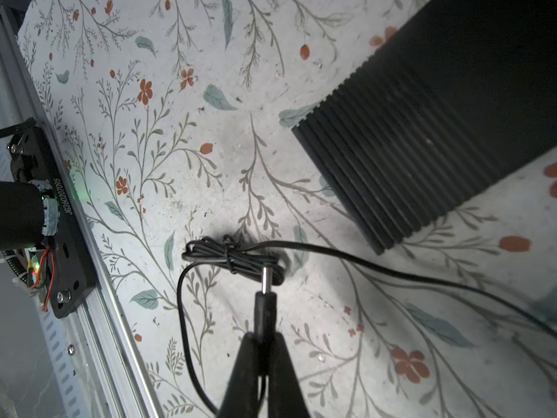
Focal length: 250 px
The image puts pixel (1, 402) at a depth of 11.9 inches.
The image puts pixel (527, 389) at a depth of 4.1 inches.
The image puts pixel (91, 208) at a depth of 8.9 inches.
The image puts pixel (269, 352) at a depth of 3.2 inches.
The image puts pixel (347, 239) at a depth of 5.2 inches.
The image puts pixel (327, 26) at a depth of 5.4 inches.
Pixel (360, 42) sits 5.2 inches from the camera.
